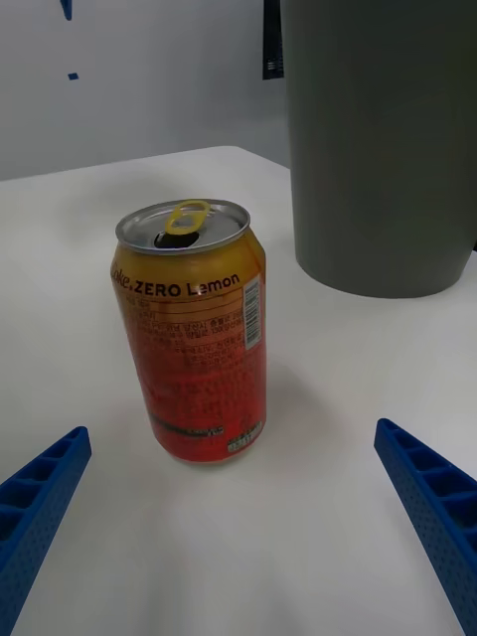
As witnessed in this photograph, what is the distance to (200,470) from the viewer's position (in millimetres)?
204

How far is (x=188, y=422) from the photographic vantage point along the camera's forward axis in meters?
0.183

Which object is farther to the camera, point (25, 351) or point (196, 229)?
point (25, 351)

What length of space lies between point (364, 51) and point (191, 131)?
1.378 metres

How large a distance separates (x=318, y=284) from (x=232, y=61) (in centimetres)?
137.1

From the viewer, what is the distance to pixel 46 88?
4.078 feet

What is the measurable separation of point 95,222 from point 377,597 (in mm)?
490

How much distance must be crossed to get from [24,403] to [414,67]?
1.025 feet

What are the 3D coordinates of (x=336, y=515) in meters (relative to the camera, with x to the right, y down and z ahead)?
(0.048, 0.091, 0.182)

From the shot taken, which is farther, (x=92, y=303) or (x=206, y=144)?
(x=206, y=144)

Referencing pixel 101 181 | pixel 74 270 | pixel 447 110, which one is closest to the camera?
pixel 447 110

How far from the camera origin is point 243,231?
0.153 m

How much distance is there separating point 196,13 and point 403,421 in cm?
151.0

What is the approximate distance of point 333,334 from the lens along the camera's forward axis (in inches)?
11.59

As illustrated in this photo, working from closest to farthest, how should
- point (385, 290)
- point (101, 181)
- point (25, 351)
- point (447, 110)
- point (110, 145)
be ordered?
point (447, 110) < point (25, 351) < point (385, 290) < point (101, 181) < point (110, 145)

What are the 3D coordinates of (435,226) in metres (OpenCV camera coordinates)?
(0.150, -0.071, 0.289)

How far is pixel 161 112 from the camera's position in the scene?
4.599 ft

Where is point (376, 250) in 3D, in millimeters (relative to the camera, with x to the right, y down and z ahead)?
(111, -55, 307)

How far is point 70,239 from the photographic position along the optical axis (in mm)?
461

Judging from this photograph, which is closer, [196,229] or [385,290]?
[196,229]

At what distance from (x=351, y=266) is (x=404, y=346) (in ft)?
0.270

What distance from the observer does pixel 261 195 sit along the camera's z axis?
1.856 ft

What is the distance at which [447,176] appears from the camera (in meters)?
0.265
